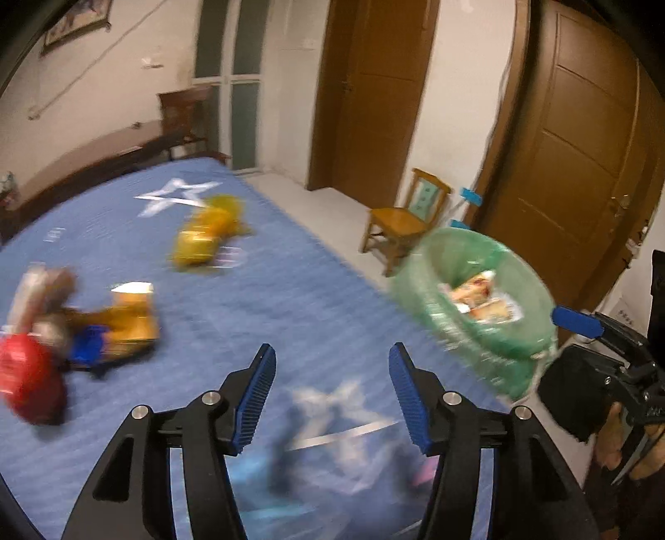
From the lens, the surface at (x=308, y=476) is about 123mm away.
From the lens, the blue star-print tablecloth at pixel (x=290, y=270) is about 254mm away.
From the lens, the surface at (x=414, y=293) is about 299mm away.
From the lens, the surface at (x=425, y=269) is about 294mm away.
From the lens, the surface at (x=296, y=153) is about 1973mm away.
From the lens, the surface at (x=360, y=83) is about 1396mm away.
